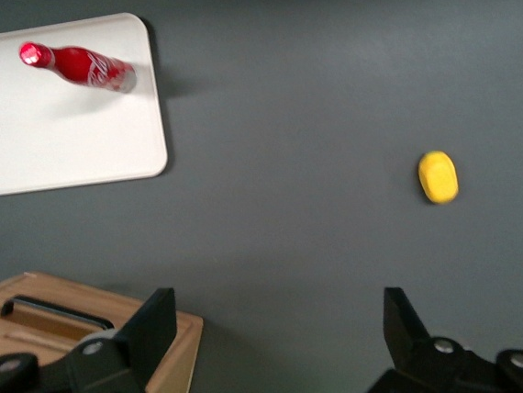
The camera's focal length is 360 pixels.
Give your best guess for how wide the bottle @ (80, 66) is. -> 48 mm
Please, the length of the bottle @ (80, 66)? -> 172 mm
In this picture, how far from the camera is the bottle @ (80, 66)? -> 472 mm
